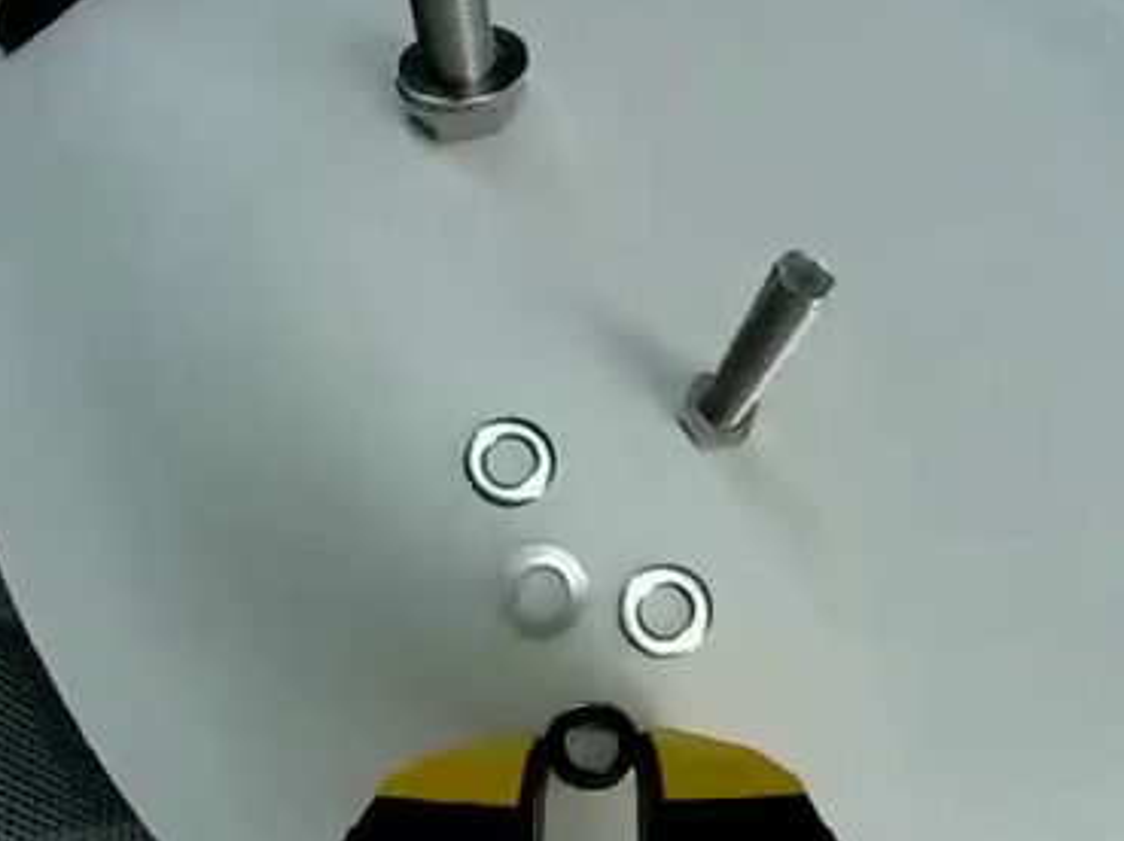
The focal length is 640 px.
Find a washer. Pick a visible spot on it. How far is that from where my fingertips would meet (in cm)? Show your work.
Where the fingertips would meet: at (616, 716), depth ~ 12.8 cm
Washer: at (665, 577), depth ~ 13.2 cm
Forward = object depth - fingertip depth = 13.2 - 12.8 = 0.4 cm
Right of the fingertips ~ 1.0 cm
Down from the fingertips ~ -2.9 cm
Distance = sqrt(forward**2 + right**2 + down**2) = sqrt(0.4**2 + 1.0**2 + (-2.9)**2) = 3.1 cm
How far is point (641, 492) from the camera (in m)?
0.14
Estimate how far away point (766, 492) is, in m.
0.14
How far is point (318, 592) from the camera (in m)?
0.13
